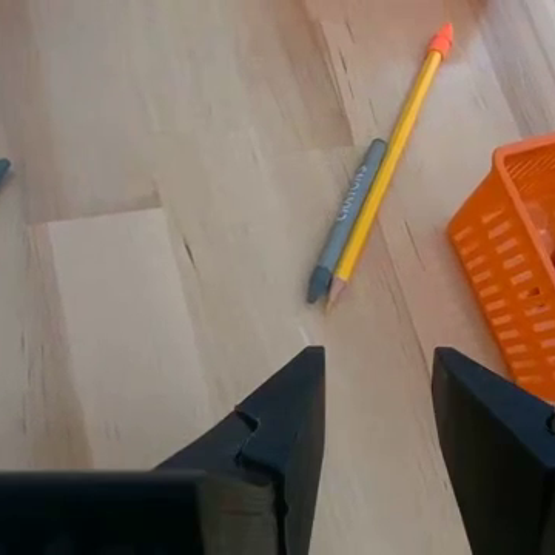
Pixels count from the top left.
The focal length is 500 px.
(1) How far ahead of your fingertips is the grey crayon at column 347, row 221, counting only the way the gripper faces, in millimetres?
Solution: 118 mm
